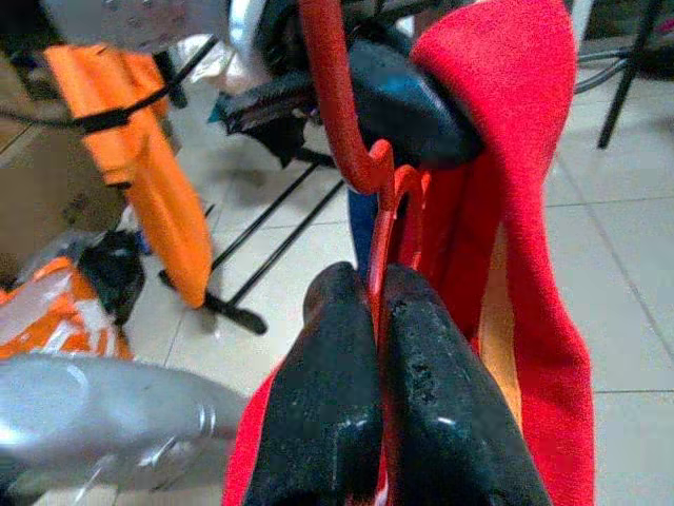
Which of pixel column 390, row 290 or pixel column 64, row 81 is the shorter distance from the camera?
=> Pixel column 390, row 290 is the nearer one.
Hey, which is nearer the camera, pixel column 617, row 277 or pixel column 662, row 354?
=> Pixel column 662, row 354 is closer to the camera.
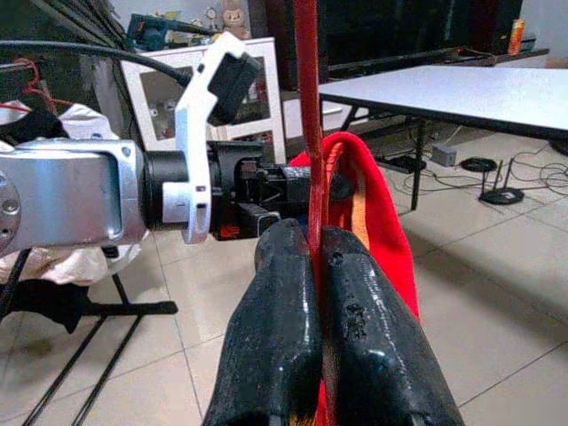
Which of pixel column 198, row 398 or pixel column 300, row 297 is the shorter distance from the camera?
=> Pixel column 300, row 297 is the nearer one.
Hey, which is nearer the camera, pixel column 526, row 344 or pixel column 175, row 219?
=> Pixel column 175, row 219 is closer to the camera.
